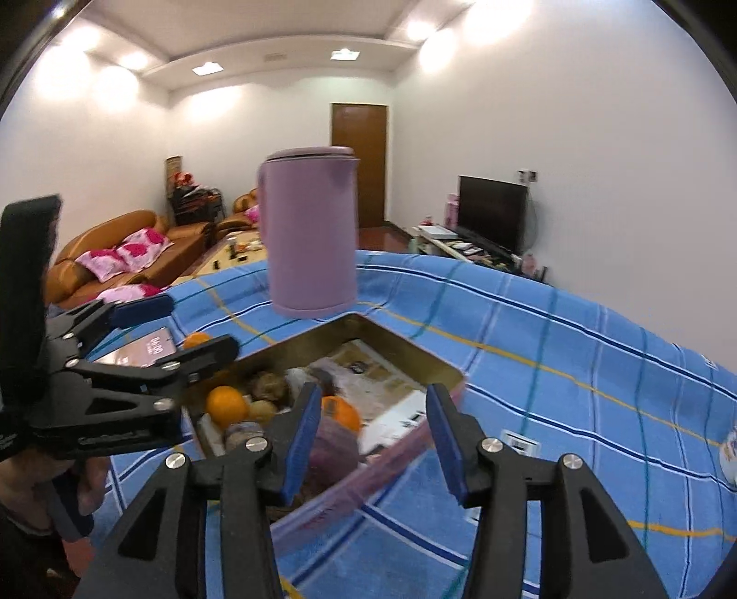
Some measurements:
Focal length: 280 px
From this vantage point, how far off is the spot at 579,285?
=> Approximately 1.23 meters
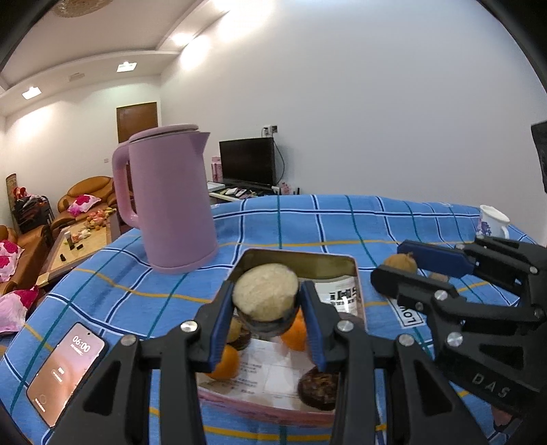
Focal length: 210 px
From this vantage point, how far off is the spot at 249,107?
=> Approximately 1.86 meters
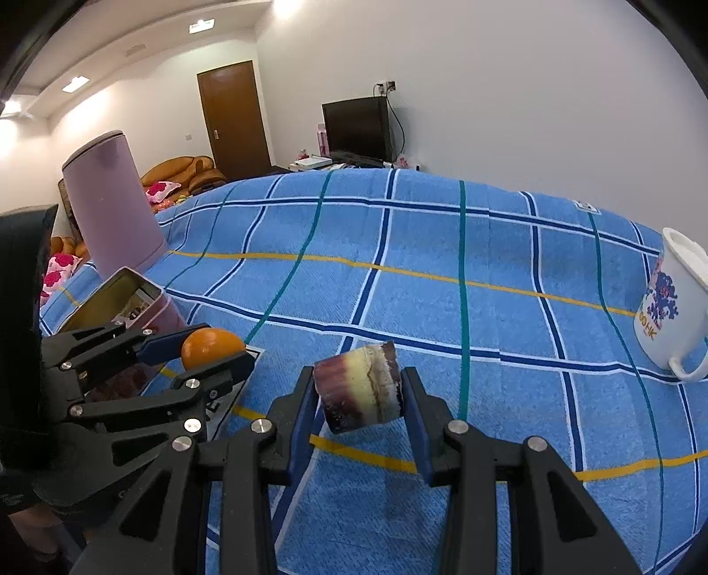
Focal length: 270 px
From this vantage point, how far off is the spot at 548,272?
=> Approximately 0.21 meters
